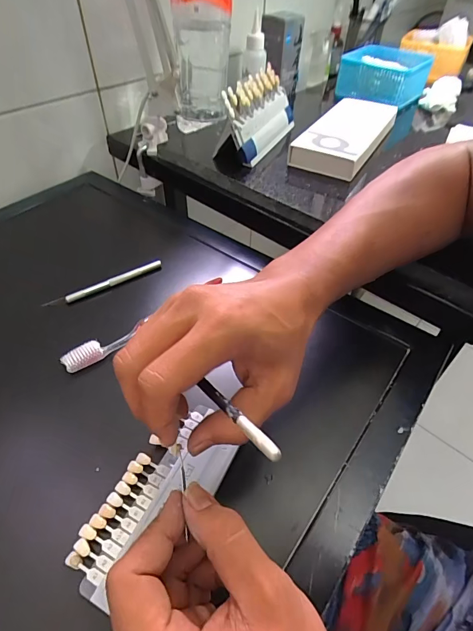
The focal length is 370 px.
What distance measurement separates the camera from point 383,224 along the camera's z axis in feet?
0.980

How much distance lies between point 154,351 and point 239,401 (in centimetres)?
6.1

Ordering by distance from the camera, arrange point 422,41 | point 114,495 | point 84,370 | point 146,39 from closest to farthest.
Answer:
point 114,495 → point 84,370 → point 146,39 → point 422,41

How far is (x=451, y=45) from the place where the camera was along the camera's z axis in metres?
0.705

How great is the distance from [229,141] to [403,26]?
94.6 cm

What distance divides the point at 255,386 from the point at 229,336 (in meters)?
0.049

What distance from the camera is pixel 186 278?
0.468 meters

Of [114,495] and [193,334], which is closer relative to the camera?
[193,334]

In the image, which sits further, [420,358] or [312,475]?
[312,475]

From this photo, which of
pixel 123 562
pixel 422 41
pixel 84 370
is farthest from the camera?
pixel 422 41

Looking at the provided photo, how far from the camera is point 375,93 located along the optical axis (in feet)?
2.033

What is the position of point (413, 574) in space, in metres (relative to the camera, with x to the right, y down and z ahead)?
(0.168, 0.247, 0.348)

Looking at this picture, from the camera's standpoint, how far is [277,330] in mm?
220

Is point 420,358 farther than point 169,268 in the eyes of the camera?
No

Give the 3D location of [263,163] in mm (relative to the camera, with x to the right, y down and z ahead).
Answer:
(37, -205, 493)

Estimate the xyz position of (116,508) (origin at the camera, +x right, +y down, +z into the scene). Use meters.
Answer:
(-0.087, 0.141, 0.267)

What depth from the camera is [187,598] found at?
0.674 ft

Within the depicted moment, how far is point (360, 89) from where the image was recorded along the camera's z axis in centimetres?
62.1

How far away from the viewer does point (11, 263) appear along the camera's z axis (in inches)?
20.40

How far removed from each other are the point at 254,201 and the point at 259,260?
7.3 centimetres

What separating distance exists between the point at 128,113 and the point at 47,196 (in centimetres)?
23.6

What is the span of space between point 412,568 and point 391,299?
0.872 feet

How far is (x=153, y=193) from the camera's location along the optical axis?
58.6cm
